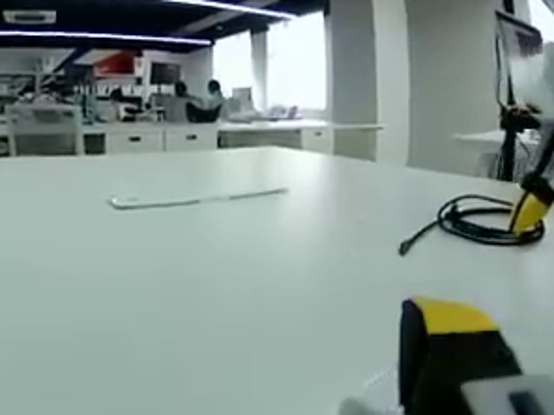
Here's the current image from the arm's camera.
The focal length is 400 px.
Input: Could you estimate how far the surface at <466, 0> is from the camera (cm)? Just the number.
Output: 441.7
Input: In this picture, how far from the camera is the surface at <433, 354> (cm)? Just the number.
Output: 8.5
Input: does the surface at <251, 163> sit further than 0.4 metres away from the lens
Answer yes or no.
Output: Yes.
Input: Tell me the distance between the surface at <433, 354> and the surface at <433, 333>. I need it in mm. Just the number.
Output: 8
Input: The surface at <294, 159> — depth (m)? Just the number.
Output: 1.062
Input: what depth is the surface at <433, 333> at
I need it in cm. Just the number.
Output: 9.2
